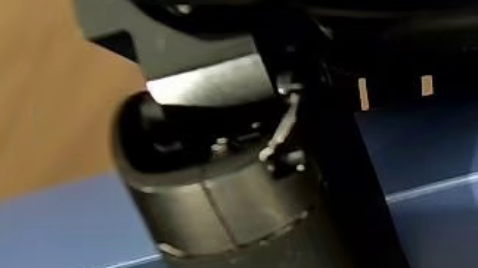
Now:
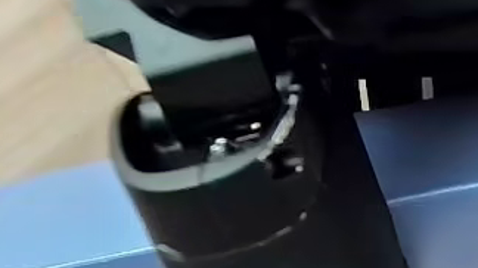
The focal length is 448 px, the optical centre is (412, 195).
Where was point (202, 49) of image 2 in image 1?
moved
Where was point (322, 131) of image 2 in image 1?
on the gripper
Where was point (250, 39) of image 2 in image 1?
on the gripper
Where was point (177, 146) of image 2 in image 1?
on the gripper
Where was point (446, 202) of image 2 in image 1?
moved
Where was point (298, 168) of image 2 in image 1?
on the gripper
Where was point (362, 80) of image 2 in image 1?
on the gripper
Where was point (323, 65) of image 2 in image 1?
on the gripper
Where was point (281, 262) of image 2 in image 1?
on the gripper
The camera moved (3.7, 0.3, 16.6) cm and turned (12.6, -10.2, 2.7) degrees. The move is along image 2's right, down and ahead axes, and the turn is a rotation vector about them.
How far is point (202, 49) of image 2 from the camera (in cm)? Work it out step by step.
Same point in image 1: it moved, so can't triangulate
Depth by eye ≈ 5.6 cm
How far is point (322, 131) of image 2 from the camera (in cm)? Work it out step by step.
Same point in image 1: it moves with the camera, so can't triangulate
Depth by eye ≈ 6.2 cm
